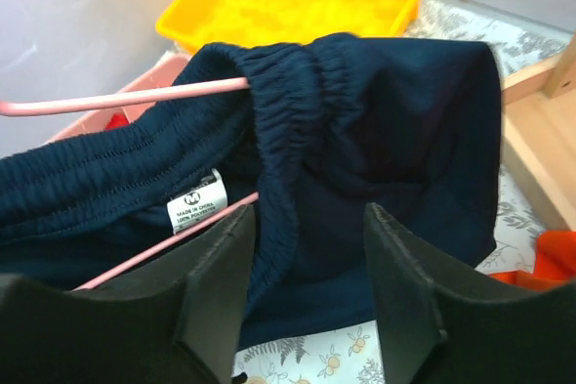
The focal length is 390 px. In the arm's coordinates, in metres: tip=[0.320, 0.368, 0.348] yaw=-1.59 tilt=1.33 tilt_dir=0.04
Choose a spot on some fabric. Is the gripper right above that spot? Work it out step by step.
Fabric: pixel (81, 198)
Spot straight below the gripper: (379, 301)
Error right in the picture ≈ -0.112 m
Error up in the picture ≈ 0.016 m
Picture right, in the arm's axes = (cos(yaw), sin(yaw)) = (cos(-1.59), sin(-1.59)) = (-0.019, -1.000)
Picture up, in the arm's axes = (-sin(yaw), cos(yaw)) = (1.000, -0.019)
Move = error right × picture right + error up × picture up = -0.112 × (-0.019, -1.000) + 0.016 × (1.000, -0.019) = (0.018, 0.112) m
Target = tip + move = (0.320, 0.368) + (0.018, 0.112) = (0.338, 0.480) m
Length of the move = √(0.018² + 0.112²) = 0.113 m
Lined up (within 0.02 m)? 0.113 ≥ 0.02, so no
